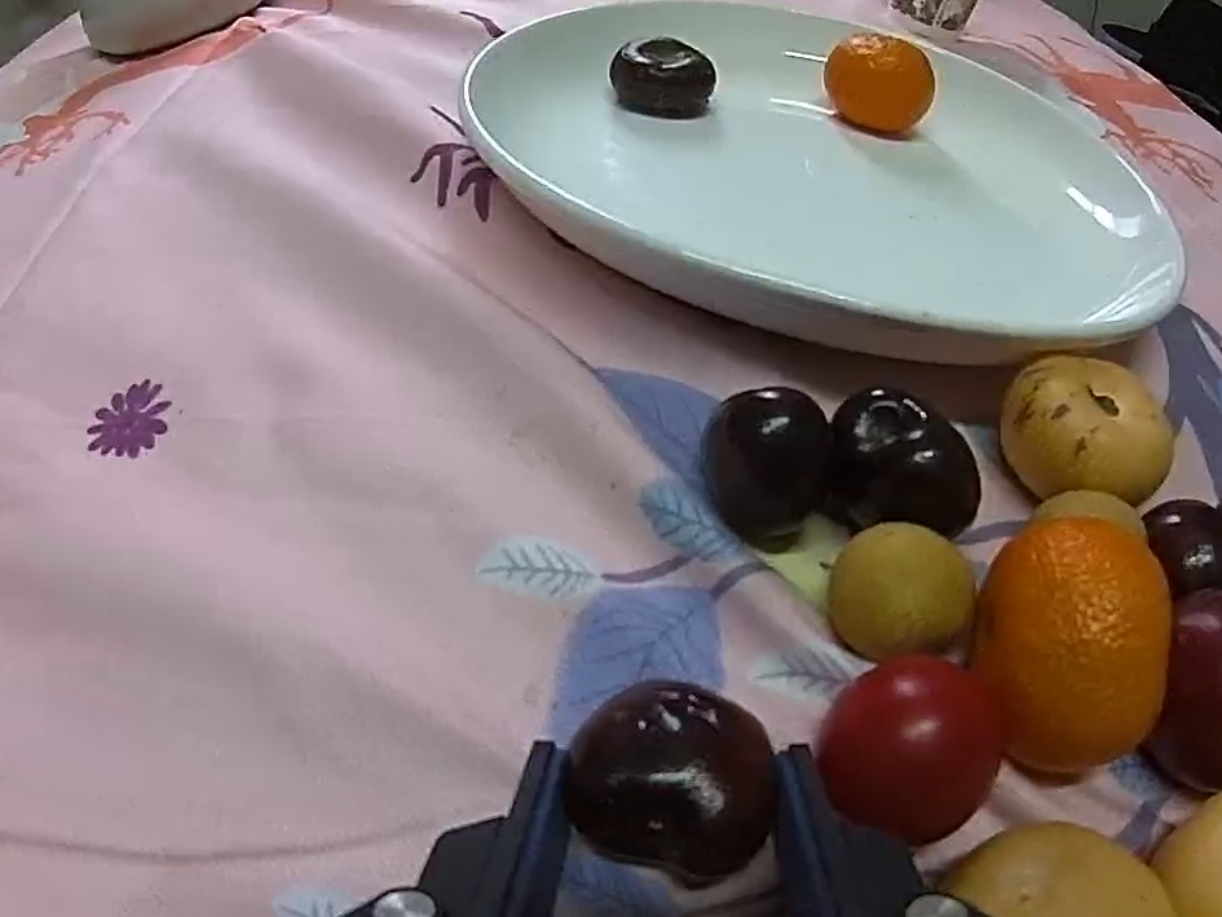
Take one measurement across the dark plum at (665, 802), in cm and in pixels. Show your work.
True size ~ 2.8 cm
Endpoints: (643, 866), (706, 688)
Size in pixels = sqrt((706 - 643)**2 + (866 - 688)**2) = 189 px
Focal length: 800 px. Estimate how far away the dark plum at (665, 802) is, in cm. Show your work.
Distance = focal length * true size / size in pixels = 800 * 2.8 / 189 = 11.9 cm
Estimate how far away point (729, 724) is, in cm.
11.6
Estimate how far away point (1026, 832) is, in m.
0.109
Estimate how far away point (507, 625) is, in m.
0.144
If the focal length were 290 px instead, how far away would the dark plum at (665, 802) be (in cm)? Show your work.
Distance = focal length * true size / size in pixels = 290 * 2.8 / 189 = 4.3 cm
